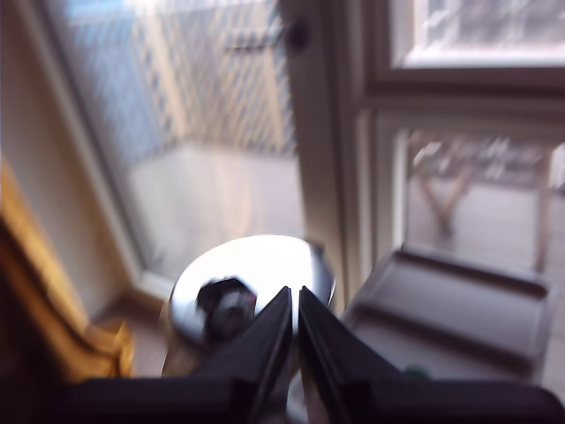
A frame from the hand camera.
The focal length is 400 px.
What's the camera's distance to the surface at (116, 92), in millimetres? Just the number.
1253

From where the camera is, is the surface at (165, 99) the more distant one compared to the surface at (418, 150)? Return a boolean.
True

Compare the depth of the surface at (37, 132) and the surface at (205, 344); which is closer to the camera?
surface at (205, 344)

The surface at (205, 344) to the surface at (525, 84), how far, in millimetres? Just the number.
632

